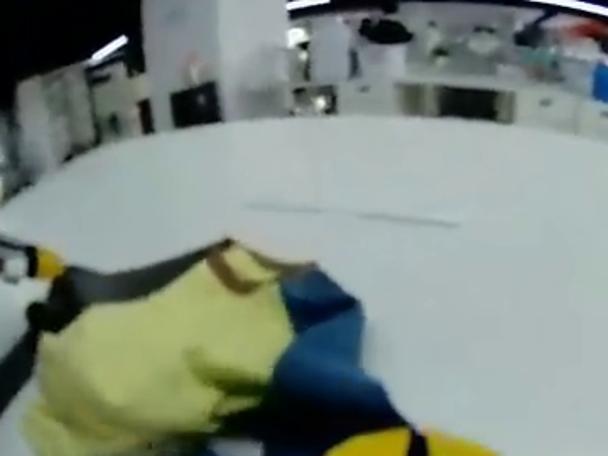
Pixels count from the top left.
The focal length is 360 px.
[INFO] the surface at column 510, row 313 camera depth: 9.5 in
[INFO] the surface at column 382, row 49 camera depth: 85.4 in
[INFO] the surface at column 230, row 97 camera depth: 106.1 in
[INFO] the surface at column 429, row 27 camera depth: 209.3 in
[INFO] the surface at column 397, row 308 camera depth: 10.9 in
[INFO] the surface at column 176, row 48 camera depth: 103.4 in
